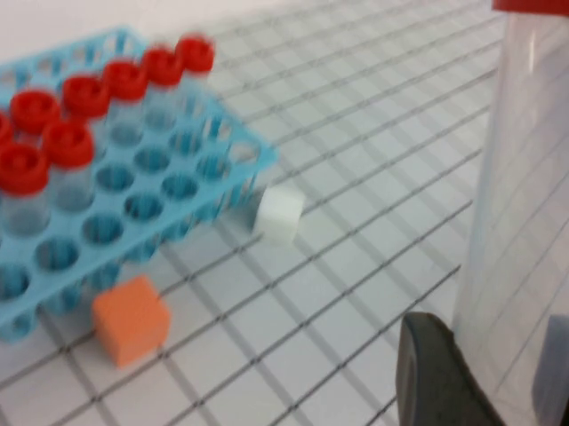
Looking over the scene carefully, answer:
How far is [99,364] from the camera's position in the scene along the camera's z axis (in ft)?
1.126

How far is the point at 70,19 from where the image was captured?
50.3 centimetres

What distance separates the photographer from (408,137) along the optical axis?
589 millimetres

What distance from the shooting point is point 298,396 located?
0.357 meters

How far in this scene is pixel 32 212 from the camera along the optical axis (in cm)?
32.9

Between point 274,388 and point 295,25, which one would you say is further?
point 295,25

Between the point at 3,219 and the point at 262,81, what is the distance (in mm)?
348

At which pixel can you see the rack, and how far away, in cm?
(227, 155), 41.8 cm

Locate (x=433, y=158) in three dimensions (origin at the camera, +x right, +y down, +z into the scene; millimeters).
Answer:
(155, -63, 573)

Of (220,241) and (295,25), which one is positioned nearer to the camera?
(220,241)

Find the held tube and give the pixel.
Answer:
[524,177]

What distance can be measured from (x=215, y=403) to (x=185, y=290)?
0.086 metres

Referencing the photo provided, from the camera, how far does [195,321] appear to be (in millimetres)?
378

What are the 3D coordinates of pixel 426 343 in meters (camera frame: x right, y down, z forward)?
(0.025, 0.023, 0.098)

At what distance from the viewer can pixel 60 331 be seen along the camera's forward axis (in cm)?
35.2

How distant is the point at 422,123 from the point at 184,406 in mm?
416

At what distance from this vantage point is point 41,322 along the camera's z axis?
354mm

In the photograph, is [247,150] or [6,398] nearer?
[6,398]

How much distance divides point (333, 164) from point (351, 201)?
5.1cm
